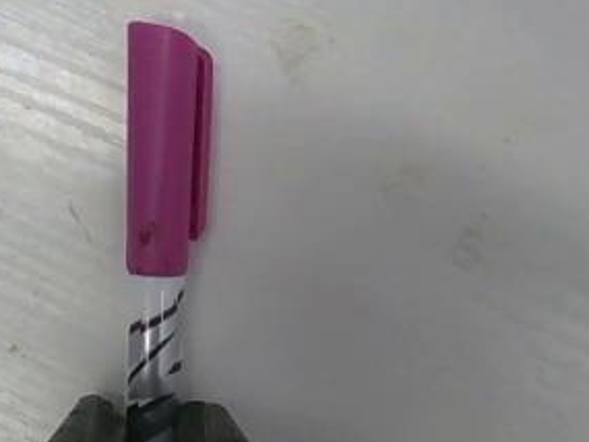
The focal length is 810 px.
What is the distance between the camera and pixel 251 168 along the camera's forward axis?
0.15 meters

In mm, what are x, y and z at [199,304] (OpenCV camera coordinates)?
(-17, 15, 146)

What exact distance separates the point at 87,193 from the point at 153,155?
1.8cm

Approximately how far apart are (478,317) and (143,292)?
6.1 centimetres

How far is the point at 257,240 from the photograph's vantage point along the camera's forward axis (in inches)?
5.79

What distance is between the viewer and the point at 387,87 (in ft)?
0.49

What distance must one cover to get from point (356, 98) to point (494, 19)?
0.089ft

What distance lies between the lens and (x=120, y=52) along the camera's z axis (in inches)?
5.63

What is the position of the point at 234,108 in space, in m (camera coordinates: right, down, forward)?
(-0.011, -0.020, 0.146)

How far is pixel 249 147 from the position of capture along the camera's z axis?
147mm

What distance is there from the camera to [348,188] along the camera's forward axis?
5.86 inches

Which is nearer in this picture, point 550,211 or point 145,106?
point 145,106

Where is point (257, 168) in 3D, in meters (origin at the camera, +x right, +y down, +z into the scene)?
(-0.007, -0.009, 0.147)

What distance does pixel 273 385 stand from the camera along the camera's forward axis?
14.8cm

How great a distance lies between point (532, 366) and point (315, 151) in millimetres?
56

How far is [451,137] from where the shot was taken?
0.15m

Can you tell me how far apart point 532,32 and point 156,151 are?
0.226 feet

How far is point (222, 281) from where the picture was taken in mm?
147

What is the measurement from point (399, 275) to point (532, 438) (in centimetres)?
4.0
